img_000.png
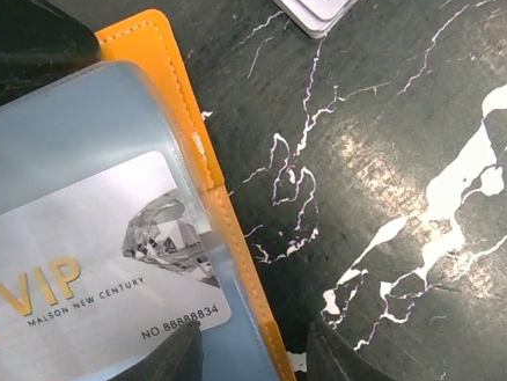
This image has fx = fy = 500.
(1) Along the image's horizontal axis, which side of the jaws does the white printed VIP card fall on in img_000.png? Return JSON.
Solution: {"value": "left"}
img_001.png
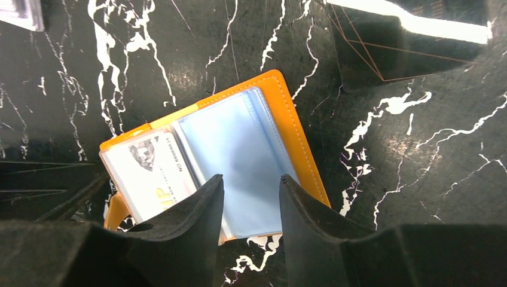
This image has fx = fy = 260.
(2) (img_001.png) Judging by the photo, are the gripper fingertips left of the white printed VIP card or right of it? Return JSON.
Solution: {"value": "right"}
